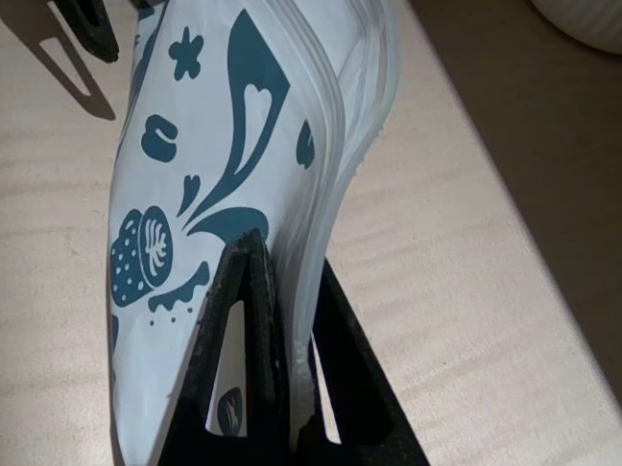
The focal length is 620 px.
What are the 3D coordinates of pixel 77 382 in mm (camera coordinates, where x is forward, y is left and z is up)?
(180, 71, -46)

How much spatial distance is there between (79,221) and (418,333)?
12.3 centimetres

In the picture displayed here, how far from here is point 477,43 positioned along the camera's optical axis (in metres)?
0.30

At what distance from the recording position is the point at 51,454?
170mm

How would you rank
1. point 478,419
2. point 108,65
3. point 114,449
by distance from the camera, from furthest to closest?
point 108,65, point 478,419, point 114,449

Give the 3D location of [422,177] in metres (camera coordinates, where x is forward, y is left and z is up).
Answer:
(0.252, -0.043, 0.021)

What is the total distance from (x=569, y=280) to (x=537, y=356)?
0.04 metres

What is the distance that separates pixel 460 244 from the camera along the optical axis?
0.793 ft

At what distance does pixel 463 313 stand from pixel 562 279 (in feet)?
0.15

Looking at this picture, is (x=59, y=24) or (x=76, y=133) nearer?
(x=76, y=133)

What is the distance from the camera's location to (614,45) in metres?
0.31

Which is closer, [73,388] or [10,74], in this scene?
[73,388]

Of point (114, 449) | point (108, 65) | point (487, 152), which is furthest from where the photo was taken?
point (487, 152)

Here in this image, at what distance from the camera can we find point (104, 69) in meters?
0.24

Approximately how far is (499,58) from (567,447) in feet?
0.56

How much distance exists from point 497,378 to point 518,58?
0.15m

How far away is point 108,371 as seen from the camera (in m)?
0.18

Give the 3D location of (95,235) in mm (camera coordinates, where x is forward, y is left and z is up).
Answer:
(204, 73, -1)

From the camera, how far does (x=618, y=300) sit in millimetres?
248

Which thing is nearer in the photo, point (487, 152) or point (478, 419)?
point (478, 419)

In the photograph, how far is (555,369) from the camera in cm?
22.6

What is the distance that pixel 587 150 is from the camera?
0.28 m

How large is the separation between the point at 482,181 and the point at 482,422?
9.7cm
